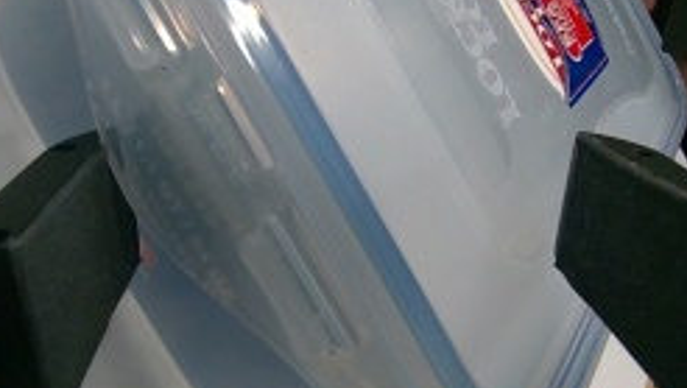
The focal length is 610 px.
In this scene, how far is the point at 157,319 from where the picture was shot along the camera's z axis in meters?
0.120

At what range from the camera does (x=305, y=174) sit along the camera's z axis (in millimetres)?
74

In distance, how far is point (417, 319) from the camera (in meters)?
0.077

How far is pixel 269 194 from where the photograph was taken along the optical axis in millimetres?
76

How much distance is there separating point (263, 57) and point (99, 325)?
0.148 feet

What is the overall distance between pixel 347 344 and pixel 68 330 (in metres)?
0.036

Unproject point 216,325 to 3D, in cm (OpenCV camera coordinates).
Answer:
(-2.3, 2.4, 11.0)

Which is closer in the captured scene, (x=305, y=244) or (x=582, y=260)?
(x=305, y=244)

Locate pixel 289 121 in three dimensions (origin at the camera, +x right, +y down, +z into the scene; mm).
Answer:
(-7, -9, 73)

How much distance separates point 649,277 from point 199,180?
0.211 feet

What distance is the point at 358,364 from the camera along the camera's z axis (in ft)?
0.266

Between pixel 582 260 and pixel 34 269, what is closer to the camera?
pixel 34 269

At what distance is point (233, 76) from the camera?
7.3 centimetres

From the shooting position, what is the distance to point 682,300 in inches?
3.25

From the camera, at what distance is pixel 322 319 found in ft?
0.262

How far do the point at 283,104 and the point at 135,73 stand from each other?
22 millimetres

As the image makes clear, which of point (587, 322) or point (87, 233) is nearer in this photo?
point (87, 233)

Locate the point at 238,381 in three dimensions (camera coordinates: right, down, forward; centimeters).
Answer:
(-2.0, 3.6, 11.5)

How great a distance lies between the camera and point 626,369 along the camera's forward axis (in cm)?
27.7

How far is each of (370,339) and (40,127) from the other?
8.1cm

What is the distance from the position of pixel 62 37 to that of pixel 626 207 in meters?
0.096
